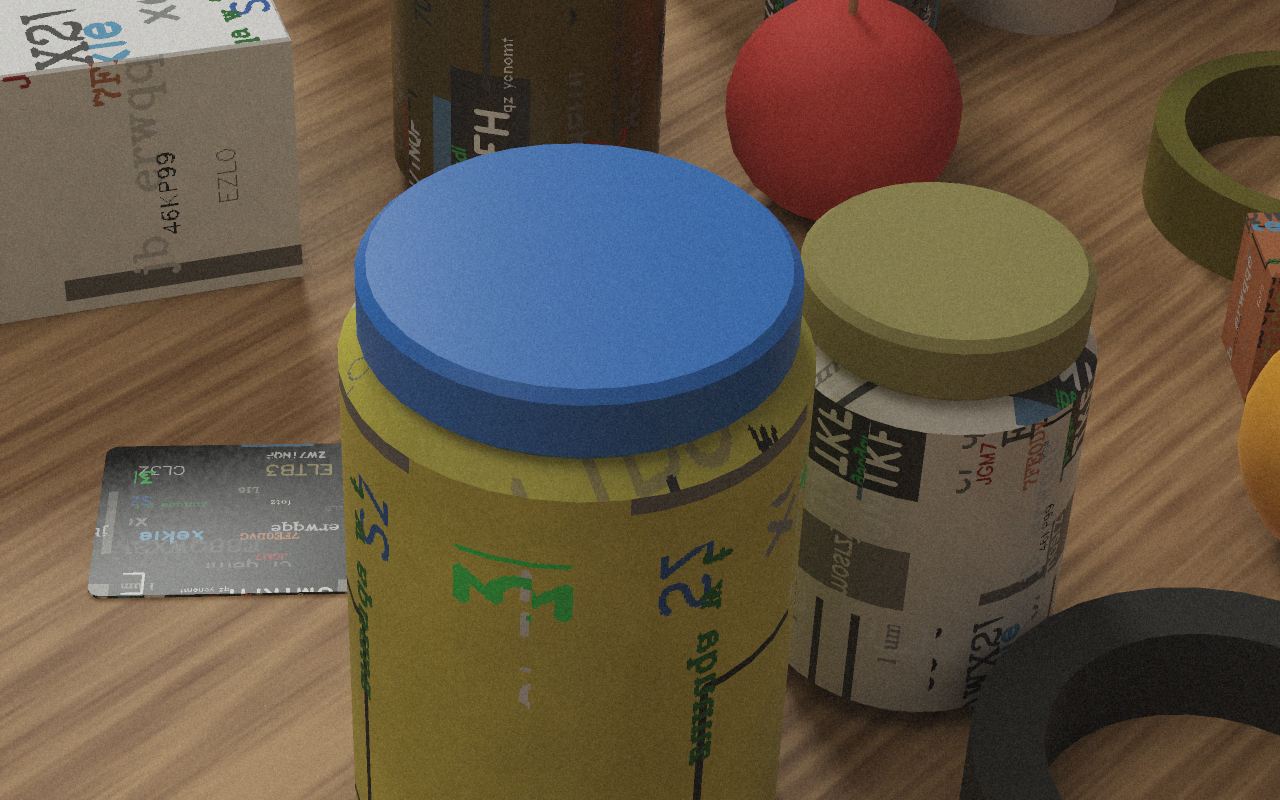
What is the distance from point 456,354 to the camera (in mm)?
452

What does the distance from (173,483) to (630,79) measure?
16.7 cm

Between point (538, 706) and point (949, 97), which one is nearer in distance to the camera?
point (538, 706)

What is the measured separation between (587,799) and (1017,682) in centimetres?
10.9

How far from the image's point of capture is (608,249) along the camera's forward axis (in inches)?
18.85

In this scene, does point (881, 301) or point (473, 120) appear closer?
point (881, 301)

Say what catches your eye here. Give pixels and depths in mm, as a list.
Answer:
- jar [573, 481]: 454 mm

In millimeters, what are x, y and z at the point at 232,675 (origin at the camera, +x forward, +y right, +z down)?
(588, -89, 60)

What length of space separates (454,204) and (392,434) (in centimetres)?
4.9

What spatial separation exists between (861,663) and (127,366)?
0.701 ft

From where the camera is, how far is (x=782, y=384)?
0.475 metres

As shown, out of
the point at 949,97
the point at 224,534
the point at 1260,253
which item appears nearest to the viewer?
the point at 224,534

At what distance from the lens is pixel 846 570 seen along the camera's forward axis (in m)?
0.561

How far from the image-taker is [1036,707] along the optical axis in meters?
0.555

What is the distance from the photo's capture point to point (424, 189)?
1.614ft

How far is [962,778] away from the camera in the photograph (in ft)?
1.846

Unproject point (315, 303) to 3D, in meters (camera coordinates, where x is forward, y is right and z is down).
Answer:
(0.699, -0.085, -0.025)

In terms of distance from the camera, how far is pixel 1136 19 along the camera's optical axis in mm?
834
